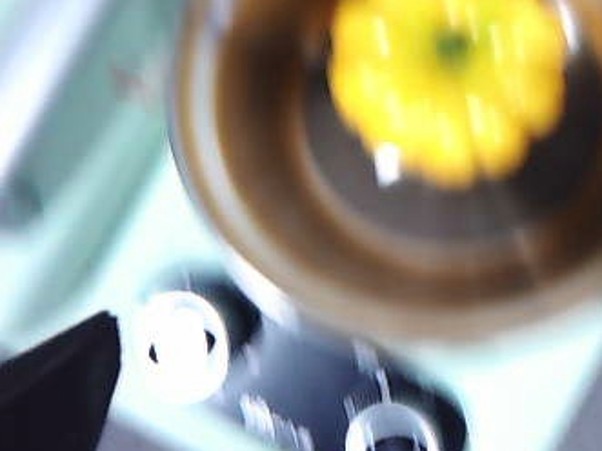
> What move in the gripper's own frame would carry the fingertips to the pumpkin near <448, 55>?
right by 0.8 cm, up by 0.3 cm and forward by 14.7 cm
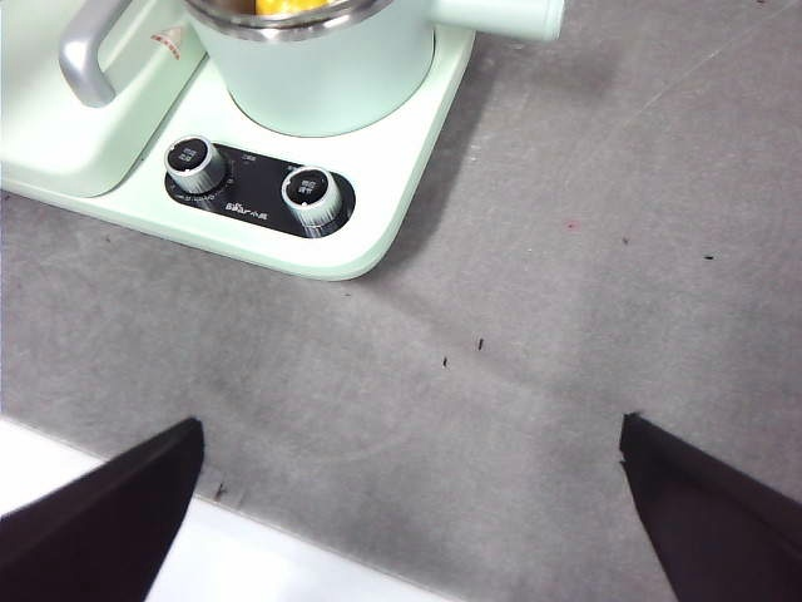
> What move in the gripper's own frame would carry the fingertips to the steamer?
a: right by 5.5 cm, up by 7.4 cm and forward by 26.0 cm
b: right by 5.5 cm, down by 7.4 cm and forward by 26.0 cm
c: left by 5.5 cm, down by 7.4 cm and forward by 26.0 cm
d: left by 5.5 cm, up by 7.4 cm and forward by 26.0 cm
d: left by 5.5 cm, up by 7.4 cm and forward by 26.0 cm
